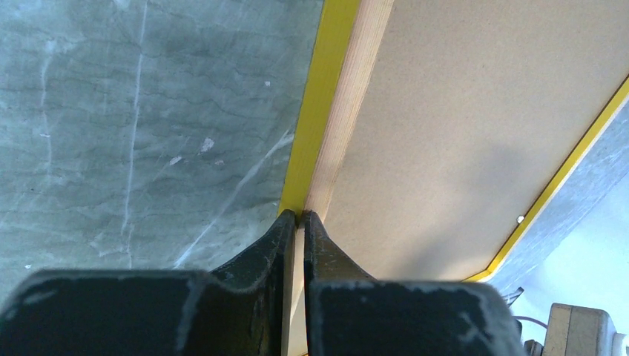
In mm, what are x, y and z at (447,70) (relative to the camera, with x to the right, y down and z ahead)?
(72, -58, 170)

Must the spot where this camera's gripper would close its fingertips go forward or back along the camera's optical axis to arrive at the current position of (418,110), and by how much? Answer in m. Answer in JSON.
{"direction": "forward", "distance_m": 0.027}

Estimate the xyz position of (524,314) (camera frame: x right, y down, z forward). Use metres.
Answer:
(0.500, 0.319, 0.748)

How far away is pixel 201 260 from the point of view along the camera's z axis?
0.158 m

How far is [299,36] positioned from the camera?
0.387ft

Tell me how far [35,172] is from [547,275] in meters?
0.910

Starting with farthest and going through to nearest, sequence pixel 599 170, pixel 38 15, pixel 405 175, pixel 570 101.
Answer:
pixel 599 170, pixel 570 101, pixel 405 175, pixel 38 15

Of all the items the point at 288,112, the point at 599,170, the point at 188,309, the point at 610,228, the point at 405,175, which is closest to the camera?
the point at 188,309

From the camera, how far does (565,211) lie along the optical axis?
0.517 metres

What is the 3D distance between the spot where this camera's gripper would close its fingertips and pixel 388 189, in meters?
0.080

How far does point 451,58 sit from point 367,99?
5.5cm

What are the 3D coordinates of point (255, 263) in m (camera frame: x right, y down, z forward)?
(-0.015, 0.022, 0.084)

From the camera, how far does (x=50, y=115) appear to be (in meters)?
0.092

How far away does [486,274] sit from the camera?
1.383 feet

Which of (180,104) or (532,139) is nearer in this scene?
(180,104)

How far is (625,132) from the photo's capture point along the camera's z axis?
1.404 ft

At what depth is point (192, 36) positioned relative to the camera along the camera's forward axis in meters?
0.100

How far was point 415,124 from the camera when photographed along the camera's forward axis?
18.3 centimetres

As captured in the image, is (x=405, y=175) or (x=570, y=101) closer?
(x=405, y=175)

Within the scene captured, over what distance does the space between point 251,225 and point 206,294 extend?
126 mm

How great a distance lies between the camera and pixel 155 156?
4.55 inches

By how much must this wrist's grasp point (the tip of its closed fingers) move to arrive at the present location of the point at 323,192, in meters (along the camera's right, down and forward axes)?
(0.011, -0.011, 0.011)

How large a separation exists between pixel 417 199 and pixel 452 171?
0.114ft

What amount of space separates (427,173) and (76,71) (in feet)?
0.648

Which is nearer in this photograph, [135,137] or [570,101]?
[135,137]

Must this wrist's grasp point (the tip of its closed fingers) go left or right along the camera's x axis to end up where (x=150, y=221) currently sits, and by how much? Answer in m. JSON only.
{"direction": "left", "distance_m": 0.060}
